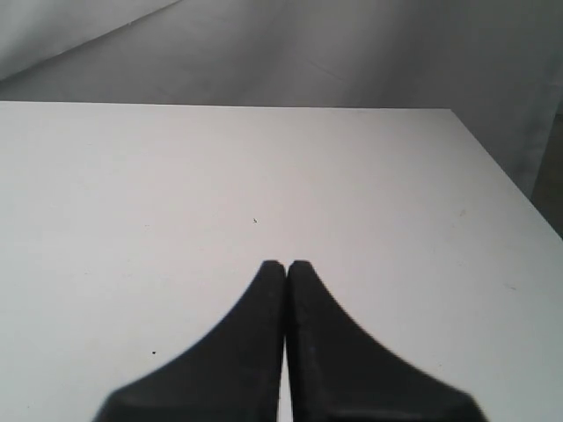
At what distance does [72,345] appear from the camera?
1.008 feet

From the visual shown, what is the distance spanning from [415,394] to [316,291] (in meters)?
0.041

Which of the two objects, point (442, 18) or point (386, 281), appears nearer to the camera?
point (386, 281)

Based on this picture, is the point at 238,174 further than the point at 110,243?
Yes

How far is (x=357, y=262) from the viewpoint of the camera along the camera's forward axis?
1.263ft

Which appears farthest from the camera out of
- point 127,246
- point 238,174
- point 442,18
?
point 442,18

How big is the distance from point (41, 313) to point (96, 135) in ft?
0.937

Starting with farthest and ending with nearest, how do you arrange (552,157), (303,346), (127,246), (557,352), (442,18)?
(552,157), (442,18), (127,246), (557,352), (303,346)

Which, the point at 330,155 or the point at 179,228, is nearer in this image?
the point at 179,228

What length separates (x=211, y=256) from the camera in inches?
15.12

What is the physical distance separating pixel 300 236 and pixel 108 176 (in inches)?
9.01

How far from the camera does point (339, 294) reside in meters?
0.355

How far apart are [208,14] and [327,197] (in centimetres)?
50.9

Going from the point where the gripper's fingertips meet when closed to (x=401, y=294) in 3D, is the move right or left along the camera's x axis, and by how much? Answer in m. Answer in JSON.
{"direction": "right", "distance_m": 0.098}

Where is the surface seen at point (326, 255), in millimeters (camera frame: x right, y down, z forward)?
(42, 57, 391)

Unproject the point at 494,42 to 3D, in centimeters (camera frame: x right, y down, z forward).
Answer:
(37.9, -26.6, 77.5)

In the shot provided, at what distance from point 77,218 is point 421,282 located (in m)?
0.323

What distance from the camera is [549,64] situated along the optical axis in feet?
2.566

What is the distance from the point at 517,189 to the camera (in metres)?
0.489

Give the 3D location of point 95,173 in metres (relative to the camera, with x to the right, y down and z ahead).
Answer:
(-0.205, -0.021, 0.484)

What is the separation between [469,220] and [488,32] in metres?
0.483

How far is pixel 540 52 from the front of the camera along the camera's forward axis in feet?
2.537

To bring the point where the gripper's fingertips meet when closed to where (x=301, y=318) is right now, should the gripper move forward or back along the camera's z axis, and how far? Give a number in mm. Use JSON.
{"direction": "back", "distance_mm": 35}

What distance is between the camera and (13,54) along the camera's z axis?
0.821 metres

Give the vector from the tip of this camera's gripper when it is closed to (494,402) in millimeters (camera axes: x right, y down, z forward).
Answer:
(138, 103, 164)

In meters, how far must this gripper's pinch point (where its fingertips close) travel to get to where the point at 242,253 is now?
0.272

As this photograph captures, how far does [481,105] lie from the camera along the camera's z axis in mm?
832
